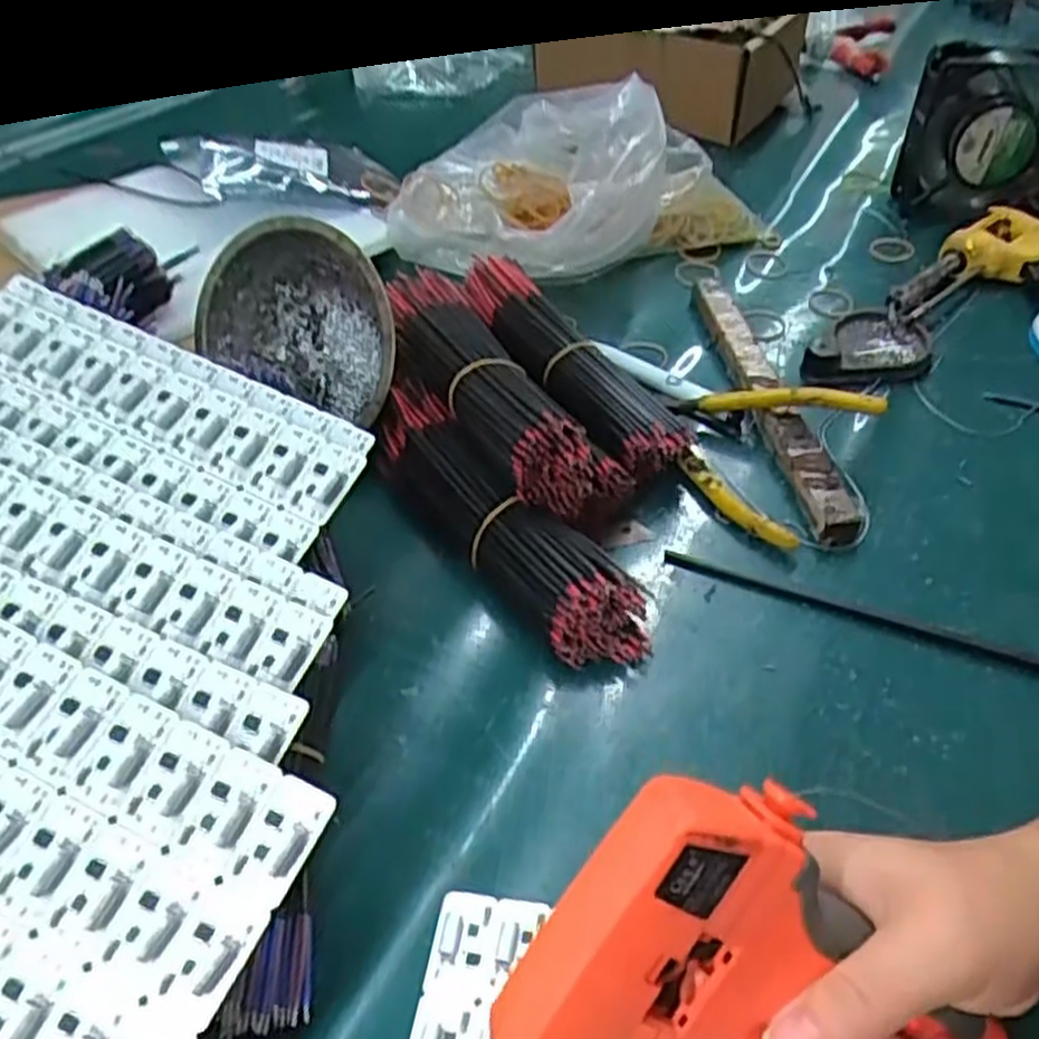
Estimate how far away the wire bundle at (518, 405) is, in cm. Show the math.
Endpoints: (389, 283), (603, 519)
Actual size ≈ 17.1 cm
Apparent size = √((603 - 389)² + (519 - 283)²) = 319 px
Focal length ≈ 870 px
Distance = focal length · actual size / apparent size = 870 · 17.1 / 319 = 46.6 cm
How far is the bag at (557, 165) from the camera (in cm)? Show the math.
Endpoints: (386, 228), (712, 162)
Actual size ≈ 22.3 cm
Apparent size = √((712 - 386)² + (228 - 162)²) = 333 px
Distance = focal length · actual size / apparent size = 870 · 22.3 / 333 = 58.3 cm
